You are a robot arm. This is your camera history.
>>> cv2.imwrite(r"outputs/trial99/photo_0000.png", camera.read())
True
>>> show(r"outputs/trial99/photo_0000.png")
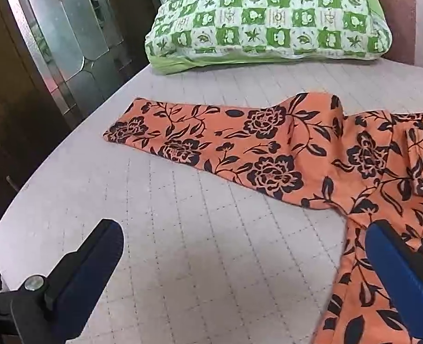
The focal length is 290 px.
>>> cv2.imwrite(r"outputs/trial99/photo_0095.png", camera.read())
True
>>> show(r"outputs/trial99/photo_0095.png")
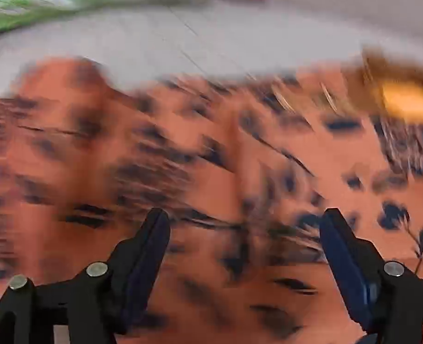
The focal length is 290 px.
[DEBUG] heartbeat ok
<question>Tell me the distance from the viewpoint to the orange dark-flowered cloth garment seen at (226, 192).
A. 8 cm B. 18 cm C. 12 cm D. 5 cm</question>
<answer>B. 18 cm</answer>
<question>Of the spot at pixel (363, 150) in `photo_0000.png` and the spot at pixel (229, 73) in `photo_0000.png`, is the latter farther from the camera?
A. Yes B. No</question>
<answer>A. Yes</answer>
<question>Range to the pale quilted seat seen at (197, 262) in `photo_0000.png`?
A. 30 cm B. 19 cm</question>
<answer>A. 30 cm</answer>
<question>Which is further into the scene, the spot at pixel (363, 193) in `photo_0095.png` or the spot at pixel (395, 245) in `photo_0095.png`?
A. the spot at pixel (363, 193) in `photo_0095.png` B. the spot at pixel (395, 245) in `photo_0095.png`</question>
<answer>A. the spot at pixel (363, 193) in `photo_0095.png`</answer>
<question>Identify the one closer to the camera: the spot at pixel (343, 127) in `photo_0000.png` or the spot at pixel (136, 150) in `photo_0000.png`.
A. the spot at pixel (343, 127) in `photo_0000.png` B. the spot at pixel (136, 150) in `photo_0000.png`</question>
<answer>A. the spot at pixel (343, 127) in `photo_0000.png`</answer>
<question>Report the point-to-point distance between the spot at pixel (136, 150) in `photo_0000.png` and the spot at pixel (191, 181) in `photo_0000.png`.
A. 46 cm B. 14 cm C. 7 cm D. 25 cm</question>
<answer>B. 14 cm</answer>
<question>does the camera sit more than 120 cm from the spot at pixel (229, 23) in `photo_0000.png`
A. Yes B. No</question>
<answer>B. No</answer>
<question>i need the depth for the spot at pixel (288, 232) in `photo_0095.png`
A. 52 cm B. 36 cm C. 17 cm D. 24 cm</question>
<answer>C. 17 cm</answer>
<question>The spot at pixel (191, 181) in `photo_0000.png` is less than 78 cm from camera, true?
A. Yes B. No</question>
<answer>A. Yes</answer>
